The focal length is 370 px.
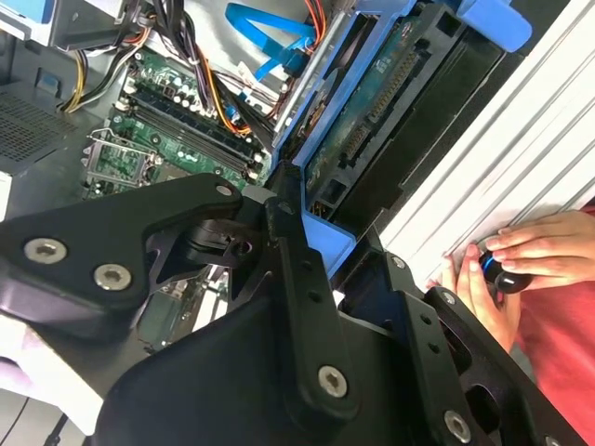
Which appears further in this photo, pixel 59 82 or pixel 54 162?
pixel 59 82

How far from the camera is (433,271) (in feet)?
1.692

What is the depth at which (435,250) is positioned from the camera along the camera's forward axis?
49.8 cm

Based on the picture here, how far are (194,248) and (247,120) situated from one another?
0.248 m

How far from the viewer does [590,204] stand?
48.0 centimetres

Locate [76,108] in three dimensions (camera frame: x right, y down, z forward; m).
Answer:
(-0.229, -0.117, 0.381)

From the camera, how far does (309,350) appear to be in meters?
0.069

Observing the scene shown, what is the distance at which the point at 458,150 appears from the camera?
0.427 metres

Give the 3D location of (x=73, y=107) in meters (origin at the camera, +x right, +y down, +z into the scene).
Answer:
(-0.228, -0.116, 0.375)

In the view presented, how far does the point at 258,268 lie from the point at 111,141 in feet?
1.209

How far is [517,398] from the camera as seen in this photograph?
8.9cm

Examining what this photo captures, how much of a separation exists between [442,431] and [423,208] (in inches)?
16.75

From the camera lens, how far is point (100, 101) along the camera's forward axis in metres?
0.395

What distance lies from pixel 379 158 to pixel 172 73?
0.321m

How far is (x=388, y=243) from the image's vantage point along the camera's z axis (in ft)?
1.617

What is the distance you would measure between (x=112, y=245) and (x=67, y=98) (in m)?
0.405

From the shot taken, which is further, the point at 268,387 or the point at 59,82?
the point at 59,82

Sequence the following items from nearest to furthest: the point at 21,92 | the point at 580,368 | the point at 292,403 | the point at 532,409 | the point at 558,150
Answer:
1. the point at 292,403
2. the point at 532,409
3. the point at 21,92
4. the point at 558,150
5. the point at 580,368

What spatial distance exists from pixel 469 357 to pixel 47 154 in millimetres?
351

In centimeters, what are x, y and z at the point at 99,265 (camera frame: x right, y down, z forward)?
(-3.7, 0.8, 6.9)

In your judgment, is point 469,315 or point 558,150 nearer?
point 469,315

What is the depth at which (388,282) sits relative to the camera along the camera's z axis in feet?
0.379

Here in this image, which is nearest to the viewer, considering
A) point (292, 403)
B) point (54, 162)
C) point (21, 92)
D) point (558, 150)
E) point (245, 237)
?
point (292, 403)
